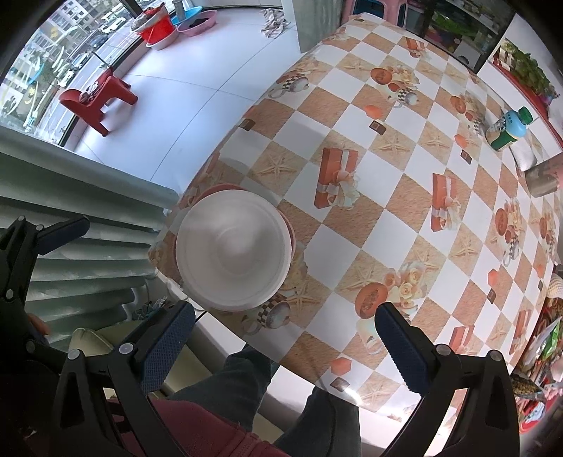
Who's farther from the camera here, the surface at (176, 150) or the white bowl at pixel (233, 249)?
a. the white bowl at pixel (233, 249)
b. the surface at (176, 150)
b
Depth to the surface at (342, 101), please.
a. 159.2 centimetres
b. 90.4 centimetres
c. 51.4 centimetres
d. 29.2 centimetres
d
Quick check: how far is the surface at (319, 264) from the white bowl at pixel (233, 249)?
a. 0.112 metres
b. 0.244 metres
a
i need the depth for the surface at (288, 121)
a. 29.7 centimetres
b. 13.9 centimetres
a
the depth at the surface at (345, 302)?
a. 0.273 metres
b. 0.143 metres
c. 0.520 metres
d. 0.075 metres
a
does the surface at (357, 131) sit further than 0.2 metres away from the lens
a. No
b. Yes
b
